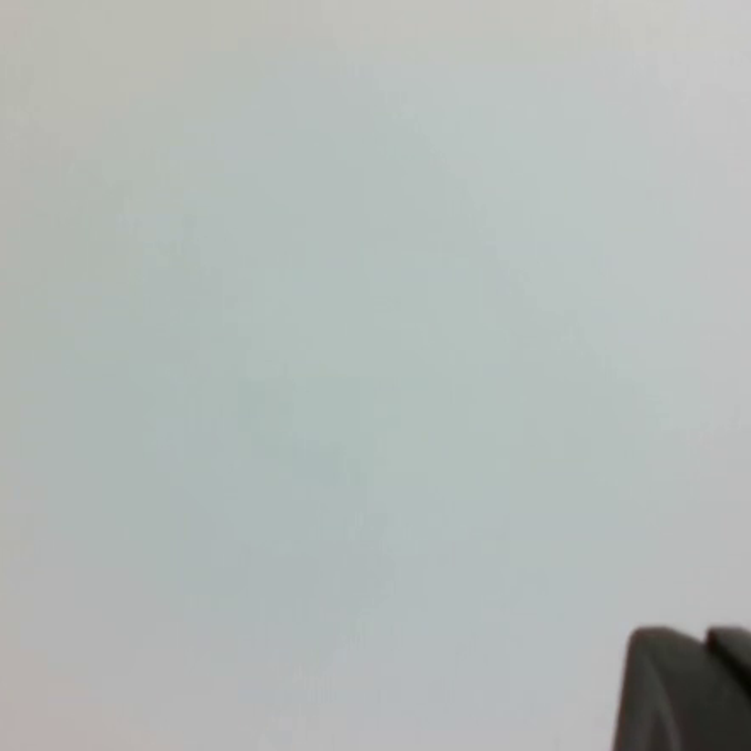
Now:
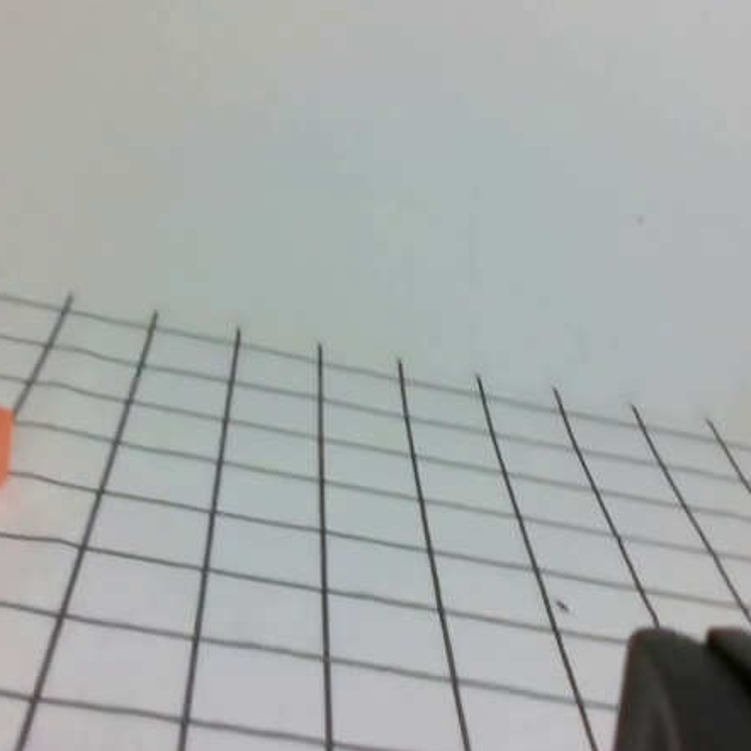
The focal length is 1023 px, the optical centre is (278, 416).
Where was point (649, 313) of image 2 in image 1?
out of view
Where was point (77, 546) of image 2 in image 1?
out of view
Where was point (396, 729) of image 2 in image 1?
out of view
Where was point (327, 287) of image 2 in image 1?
out of view
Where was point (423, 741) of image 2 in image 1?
out of view
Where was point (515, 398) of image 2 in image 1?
out of view
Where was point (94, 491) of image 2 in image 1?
out of view
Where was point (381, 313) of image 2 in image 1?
out of view
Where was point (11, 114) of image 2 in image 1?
out of view
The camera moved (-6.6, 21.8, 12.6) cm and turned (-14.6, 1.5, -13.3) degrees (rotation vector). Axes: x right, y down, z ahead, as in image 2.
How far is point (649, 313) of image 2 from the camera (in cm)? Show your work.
Same point in image 1: out of view, so can't triangulate
Depth by eye ≈ 61.3 cm
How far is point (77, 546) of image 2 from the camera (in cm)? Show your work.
Same point in image 1: out of view, so can't triangulate
Depth by eye ≈ 40.6 cm
